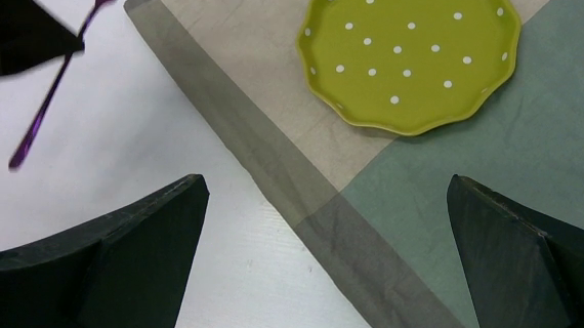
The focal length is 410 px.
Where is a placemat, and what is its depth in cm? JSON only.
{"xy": [560, 138], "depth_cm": 31.5}
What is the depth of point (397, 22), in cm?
38.1
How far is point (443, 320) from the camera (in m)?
0.287
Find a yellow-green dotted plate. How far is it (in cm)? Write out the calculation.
Pixel: (408, 38)
Edges: (306, 75), (512, 6)
Span in the image = √((512 - 306)² + (75 - 6)²) = 217 px
True span ≈ 18.9 cm
Distance = focal length × true span / span in the image = 410 × 18.9 / 217 = 35.7 cm
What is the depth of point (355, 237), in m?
0.321
